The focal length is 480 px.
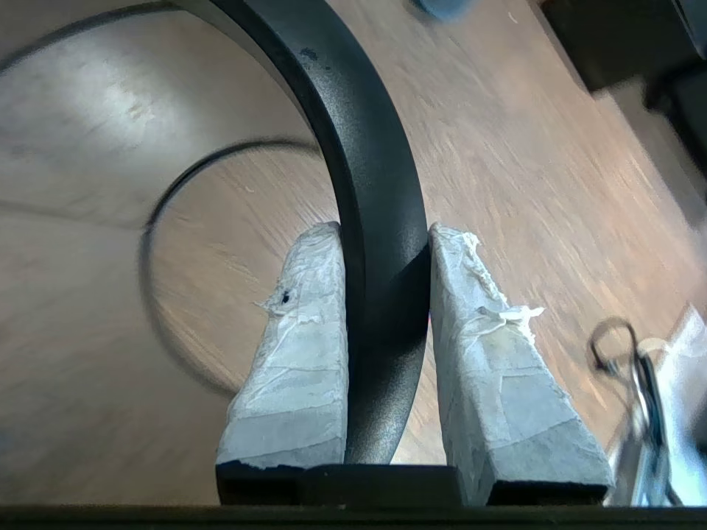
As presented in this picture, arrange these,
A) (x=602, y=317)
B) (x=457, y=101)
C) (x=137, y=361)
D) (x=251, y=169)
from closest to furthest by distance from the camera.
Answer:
(x=137, y=361), (x=251, y=169), (x=457, y=101), (x=602, y=317)

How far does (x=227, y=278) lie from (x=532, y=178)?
2.283ft

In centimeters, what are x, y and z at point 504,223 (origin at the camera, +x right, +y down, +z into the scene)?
(32.2, -8.9, 103.1)

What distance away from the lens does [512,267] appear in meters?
1.038

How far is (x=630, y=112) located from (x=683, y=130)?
19.6 centimetres

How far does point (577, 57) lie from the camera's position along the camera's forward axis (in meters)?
1.113

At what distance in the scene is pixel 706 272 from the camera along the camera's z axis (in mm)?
1323

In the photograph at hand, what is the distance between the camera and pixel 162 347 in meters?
0.759

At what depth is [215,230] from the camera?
0.812 metres

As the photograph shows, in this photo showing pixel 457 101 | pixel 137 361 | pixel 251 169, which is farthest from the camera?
pixel 457 101

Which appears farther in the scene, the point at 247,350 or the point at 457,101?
the point at 457,101

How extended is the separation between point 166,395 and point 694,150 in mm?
1434

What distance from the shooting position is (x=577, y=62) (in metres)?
1.122

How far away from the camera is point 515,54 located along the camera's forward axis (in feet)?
3.459

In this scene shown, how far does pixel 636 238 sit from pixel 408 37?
2.494ft

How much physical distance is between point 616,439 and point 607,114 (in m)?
0.790

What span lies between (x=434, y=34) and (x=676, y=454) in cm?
118.0

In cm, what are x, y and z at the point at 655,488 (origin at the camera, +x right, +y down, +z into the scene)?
(70.5, 52.3, 111.6)

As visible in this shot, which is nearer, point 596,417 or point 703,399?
point 596,417

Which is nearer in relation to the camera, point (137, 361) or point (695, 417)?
point (137, 361)

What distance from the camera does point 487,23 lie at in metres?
1.023

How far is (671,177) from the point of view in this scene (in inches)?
50.24

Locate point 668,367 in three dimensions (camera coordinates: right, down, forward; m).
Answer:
(0.807, 0.264, 1.230)
